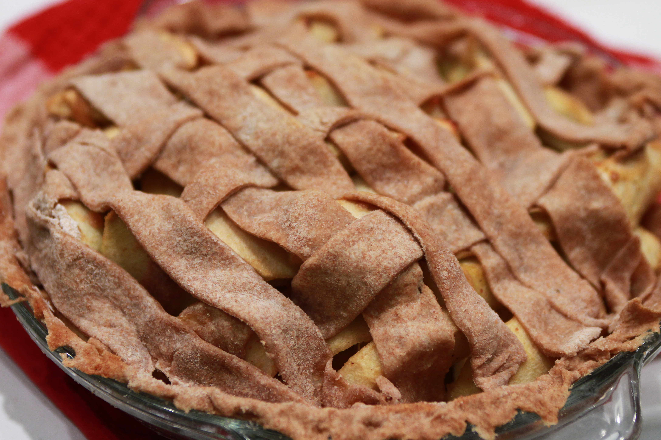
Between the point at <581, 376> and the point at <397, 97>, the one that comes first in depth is the point at <581, 376>.
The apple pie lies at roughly 32.5 centimeters from the camera.
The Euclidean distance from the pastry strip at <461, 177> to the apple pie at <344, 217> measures 4.9 centimeters.
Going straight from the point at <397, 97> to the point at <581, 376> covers 12.1 centimeters.
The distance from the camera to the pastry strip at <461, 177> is 35.0 centimeters.
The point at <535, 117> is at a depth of 39.2 centimeters.
